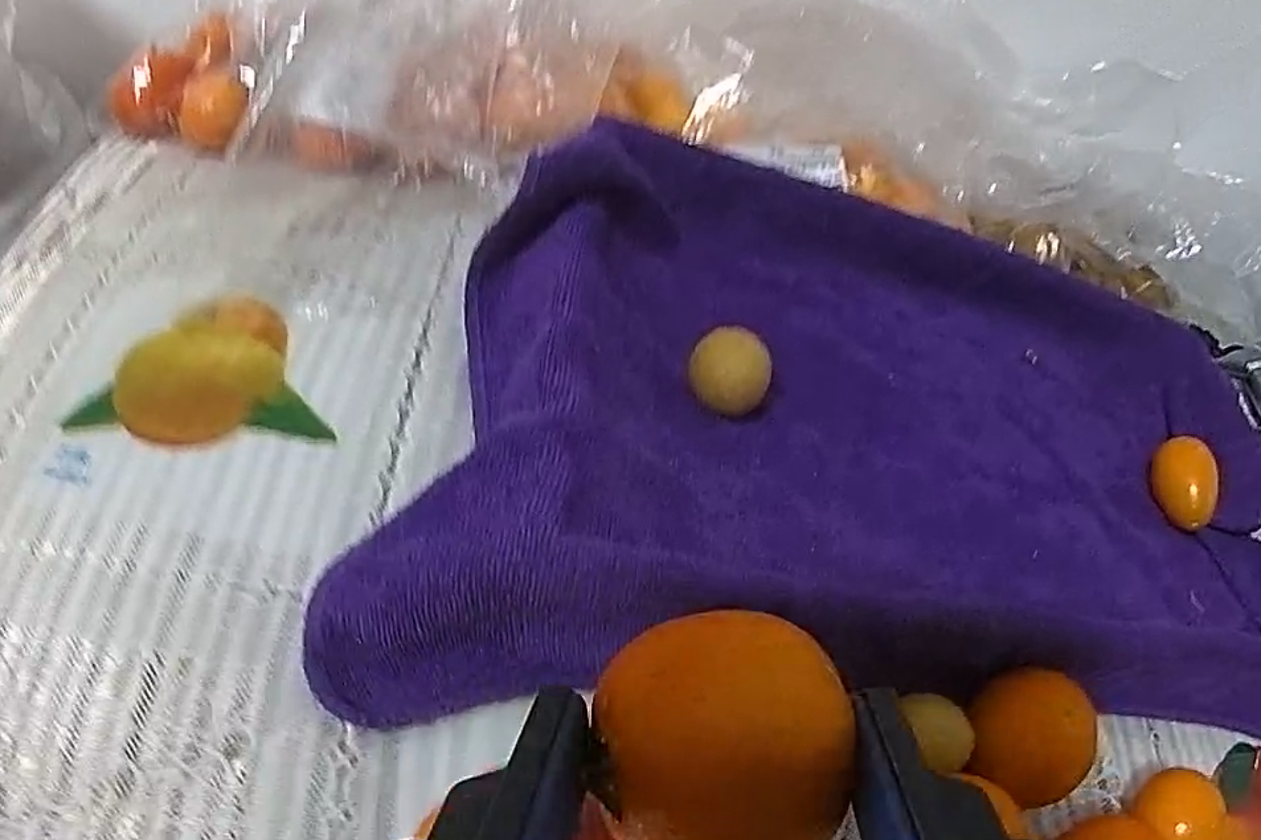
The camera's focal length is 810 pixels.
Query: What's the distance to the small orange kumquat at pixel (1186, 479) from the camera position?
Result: approximately 30.3 centimetres
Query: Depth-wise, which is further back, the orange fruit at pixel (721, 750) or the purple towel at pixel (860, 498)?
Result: the purple towel
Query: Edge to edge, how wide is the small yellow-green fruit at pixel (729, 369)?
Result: approximately 2.6 centimetres
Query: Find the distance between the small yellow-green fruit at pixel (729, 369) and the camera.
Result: approximately 24.6 centimetres
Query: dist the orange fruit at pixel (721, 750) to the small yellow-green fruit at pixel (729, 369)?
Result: approximately 16.4 centimetres
